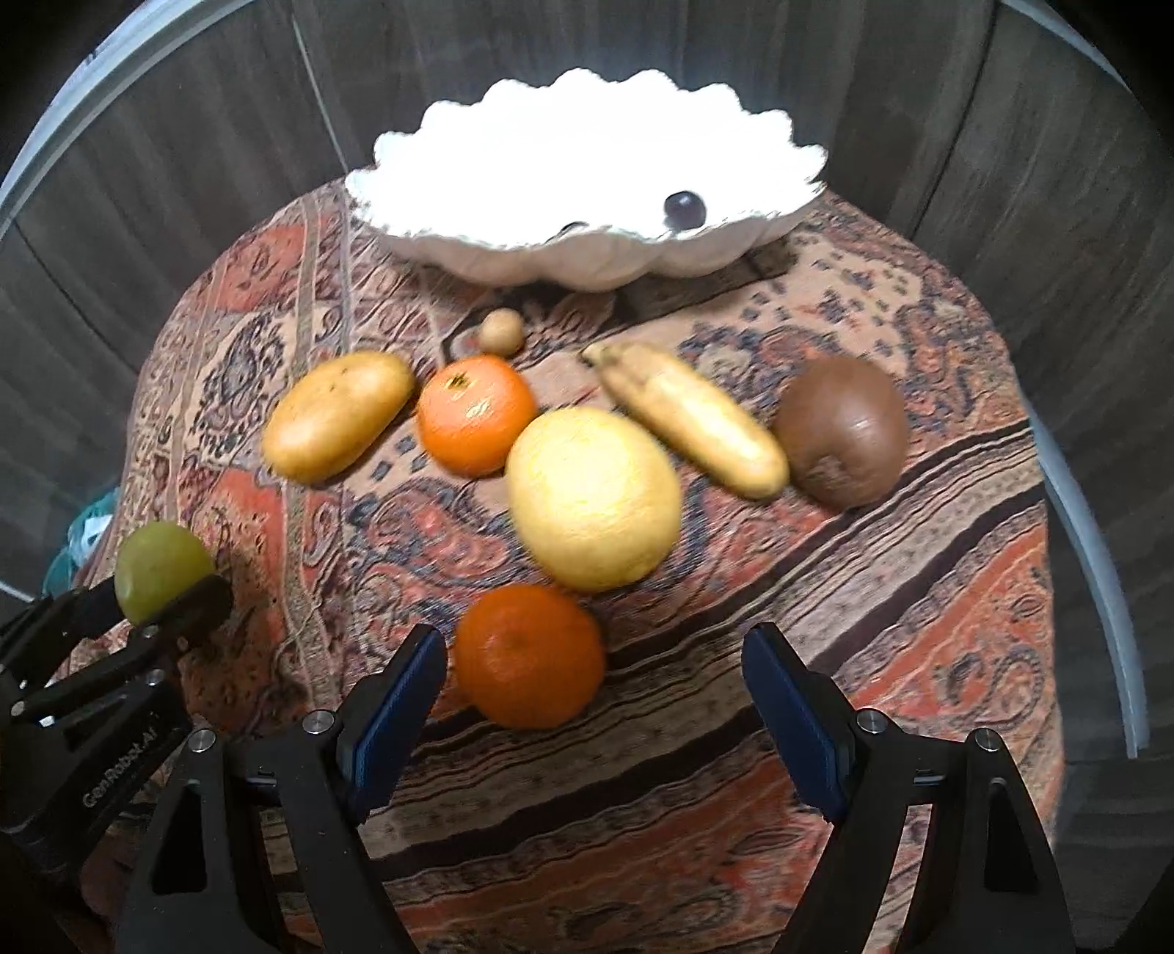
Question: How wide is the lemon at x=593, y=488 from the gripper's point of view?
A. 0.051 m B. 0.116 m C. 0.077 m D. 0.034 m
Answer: A.

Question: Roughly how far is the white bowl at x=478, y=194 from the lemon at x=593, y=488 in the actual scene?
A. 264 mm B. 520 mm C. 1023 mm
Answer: A.

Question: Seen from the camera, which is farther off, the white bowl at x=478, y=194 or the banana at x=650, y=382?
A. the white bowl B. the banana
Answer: A.

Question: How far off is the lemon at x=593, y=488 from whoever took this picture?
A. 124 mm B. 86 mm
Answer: A.

